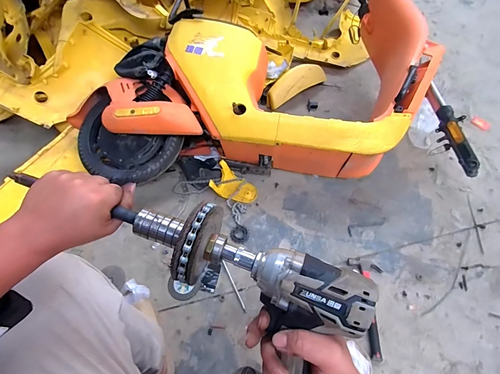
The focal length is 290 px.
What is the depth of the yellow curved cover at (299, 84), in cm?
126.9
